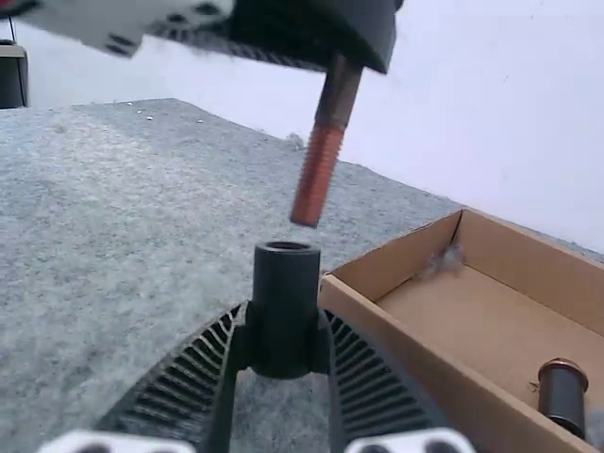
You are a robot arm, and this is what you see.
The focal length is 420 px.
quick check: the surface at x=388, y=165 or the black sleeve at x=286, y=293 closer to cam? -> It's the black sleeve at x=286, y=293.
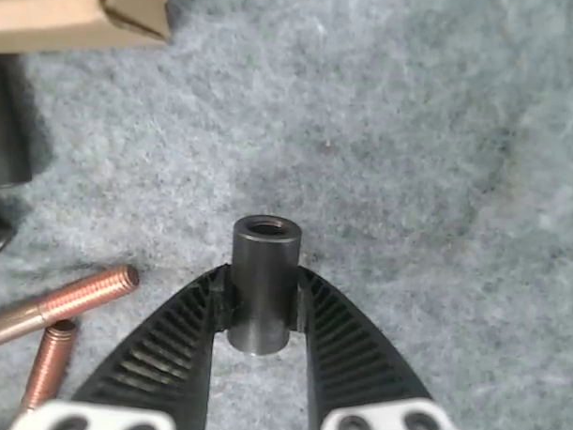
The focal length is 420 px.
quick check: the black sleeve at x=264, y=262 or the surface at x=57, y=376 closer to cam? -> It's the black sleeve at x=264, y=262.
